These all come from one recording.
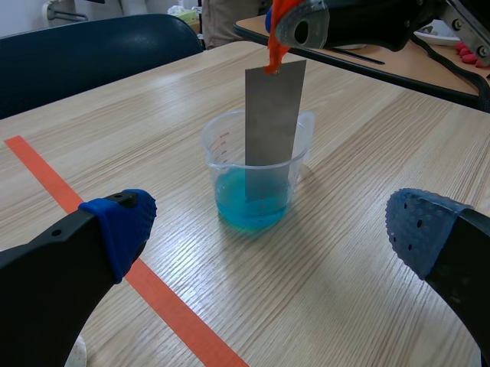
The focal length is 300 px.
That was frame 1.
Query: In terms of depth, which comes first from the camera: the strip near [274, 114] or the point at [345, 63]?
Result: the strip near [274, 114]
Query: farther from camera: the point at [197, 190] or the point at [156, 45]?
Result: The farther one is the point at [156, 45].
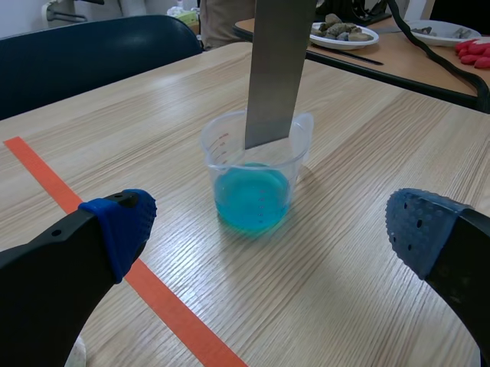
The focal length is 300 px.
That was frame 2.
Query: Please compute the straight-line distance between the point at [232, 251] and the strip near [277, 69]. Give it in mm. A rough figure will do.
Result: I'd say 159 millimetres.
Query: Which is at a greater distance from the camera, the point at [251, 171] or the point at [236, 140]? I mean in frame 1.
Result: The more distant is the point at [236, 140].
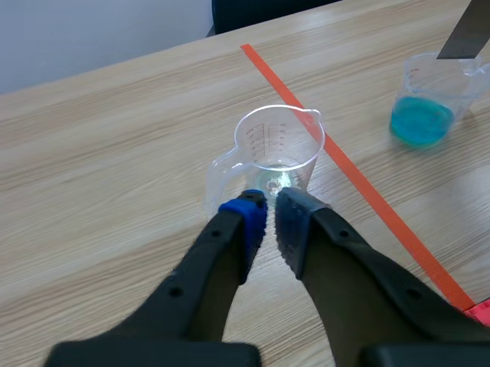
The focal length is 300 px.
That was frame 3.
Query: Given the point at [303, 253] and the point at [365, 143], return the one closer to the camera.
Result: The point at [303, 253], by the look of it.
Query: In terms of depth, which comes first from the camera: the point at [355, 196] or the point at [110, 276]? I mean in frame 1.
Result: The point at [110, 276] is the nearer one.
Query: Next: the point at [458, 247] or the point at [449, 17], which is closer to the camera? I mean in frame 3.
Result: Should be the point at [458, 247].
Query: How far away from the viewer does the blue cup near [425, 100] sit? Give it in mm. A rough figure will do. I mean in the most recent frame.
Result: About 355 millimetres from the camera.
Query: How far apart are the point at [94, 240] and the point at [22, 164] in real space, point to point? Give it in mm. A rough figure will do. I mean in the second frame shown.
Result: About 370 millimetres.
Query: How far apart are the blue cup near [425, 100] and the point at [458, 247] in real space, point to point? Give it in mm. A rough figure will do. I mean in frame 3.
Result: It comes to 174 millimetres.
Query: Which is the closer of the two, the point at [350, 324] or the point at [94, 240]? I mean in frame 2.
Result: The point at [94, 240] is closer to the camera.
